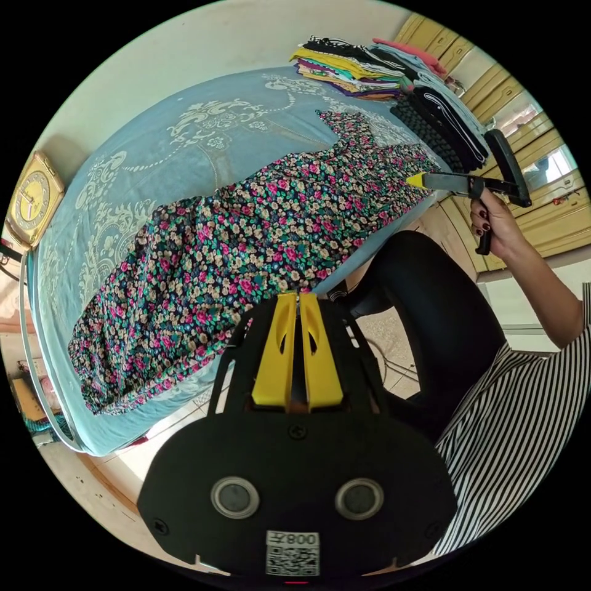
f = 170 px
**Depth of pixel [178, 373] from the viewer?
a) 54.1 cm
b) 24.9 cm**
b

**Which of pixel [397, 247] and pixel [194, 248] is at the front, depth-wise?
a) pixel [194, 248]
b) pixel [397, 247]**
a

**Which is nearer to the camera, would you say: pixel [273, 399] or pixel [277, 259]?
a) pixel [277, 259]
b) pixel [273, 399]**
b

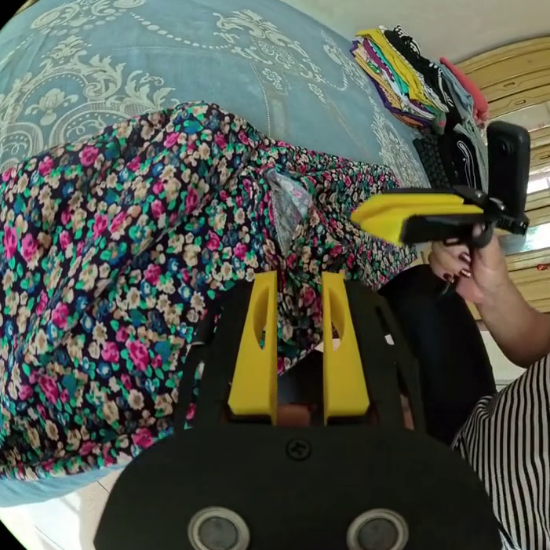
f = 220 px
**Depth of pixel [238, 380] from the viewer?
a) 15.3 cm
b) 74.0 cm
c) 7.0 cm
d) 33.7 cm**
c

**Which of pixel [189, 220] and pixel [318, 187] is at the front, depth-wise?
a) pixel [189, 220]
b) pixel [318, 187]**
a

**Which is nearer to the camera, would you say: pixel [234, 197] or pixel [431, 181]?
a) pixel [234, 197]
b) pixel [431, 181]**
a

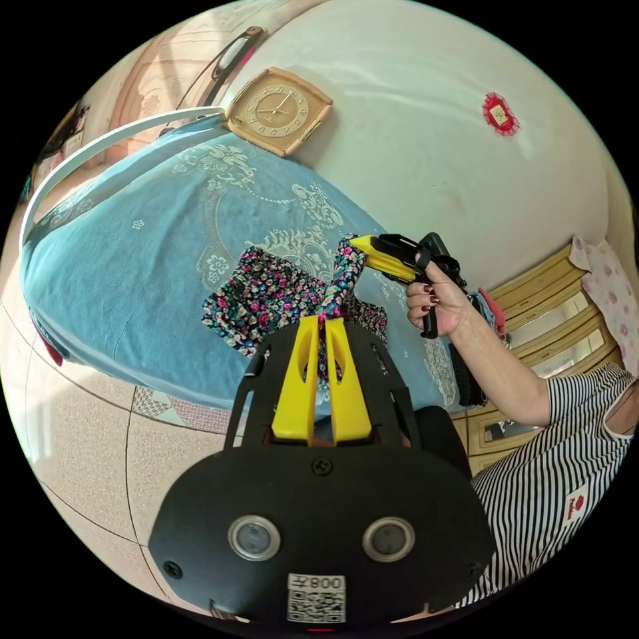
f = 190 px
**Depth of pixel [224, 213] from the viewer?
a) 21.0 cm
b) 40.8 cm
c) 79.0 cm**
b

**Which of pixel [386, 170] and pixel [210, 238] is at the front, depth-wise?
a) pixel [386, 170]
b) pixel [210, 238]**
b

**Which is nearer to the camera, would you say: pixel [461, 401] or pixel [174, 278]?
a) pixel [174, 278]
b) pixel [461, 401]**
a

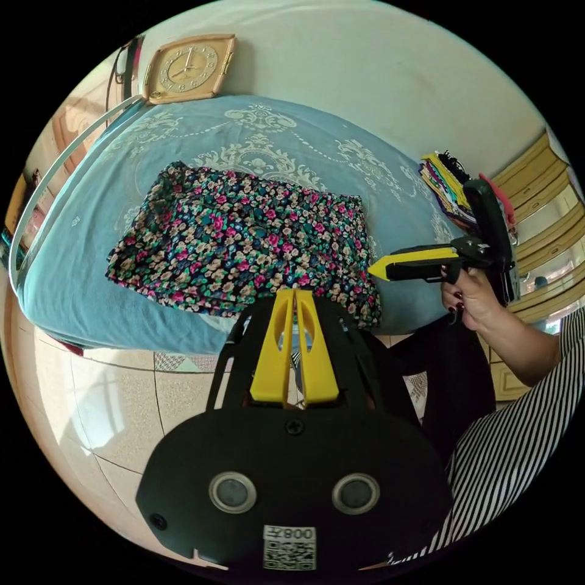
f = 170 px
**Depth of pixel [241, 180] from the viewer?
a) 13.6 cm
b) 26.7 cm**
b

**Which of pixel [161, 173] and pixel [322, 344] is at the front, depth-wise?
a) pixel [161, 173]
b) pixel [322, 344]**
b

**Which is nearer to the camera, would you say: pixel [184, 339] or pixel [156, 358]?
a) pixel [184, 339]
b) pixel [156, 358]**
a

